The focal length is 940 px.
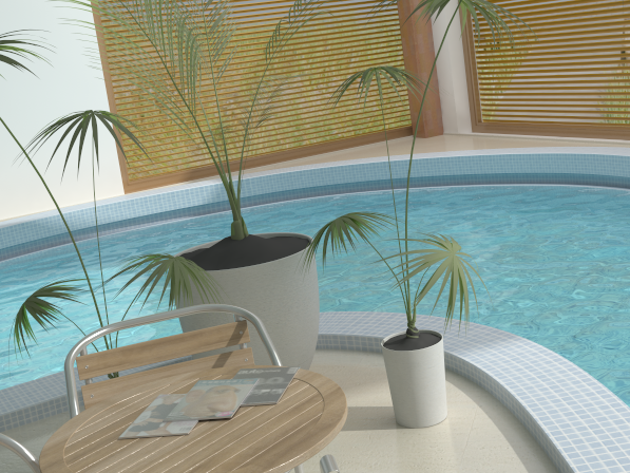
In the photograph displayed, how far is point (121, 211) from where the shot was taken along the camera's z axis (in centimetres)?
1006

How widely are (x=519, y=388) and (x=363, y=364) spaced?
94 cm

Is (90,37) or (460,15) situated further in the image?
(460,15)

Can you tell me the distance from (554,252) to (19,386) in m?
3.94

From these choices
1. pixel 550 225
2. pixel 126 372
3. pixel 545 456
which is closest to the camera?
pixel 545 456

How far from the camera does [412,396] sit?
3648mm

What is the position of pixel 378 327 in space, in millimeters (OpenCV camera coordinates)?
(318, 455, 4694)

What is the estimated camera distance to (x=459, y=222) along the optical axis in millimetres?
8297

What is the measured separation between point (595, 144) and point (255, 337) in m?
6.88

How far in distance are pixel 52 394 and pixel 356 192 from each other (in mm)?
6359

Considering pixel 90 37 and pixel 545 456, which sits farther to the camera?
pixel 90 37

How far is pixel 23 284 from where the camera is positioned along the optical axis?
832cm

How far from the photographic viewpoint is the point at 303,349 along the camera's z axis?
4154mm

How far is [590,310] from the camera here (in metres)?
5.50

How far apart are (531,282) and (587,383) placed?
8.56ft

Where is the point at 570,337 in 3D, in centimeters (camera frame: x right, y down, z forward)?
(141, 56, 512)

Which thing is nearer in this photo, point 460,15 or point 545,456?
point 545,456

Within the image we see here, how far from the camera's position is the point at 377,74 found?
3.75 meters

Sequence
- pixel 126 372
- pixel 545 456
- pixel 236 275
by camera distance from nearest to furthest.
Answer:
pixel 545 456
pixel 236 275
pixel 126 372

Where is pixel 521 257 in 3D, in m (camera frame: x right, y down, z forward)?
(1.53, 0.15, 6.87)

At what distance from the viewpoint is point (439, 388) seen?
3669 millimetres

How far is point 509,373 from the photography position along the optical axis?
12.7ft

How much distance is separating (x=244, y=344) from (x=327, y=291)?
3.62m
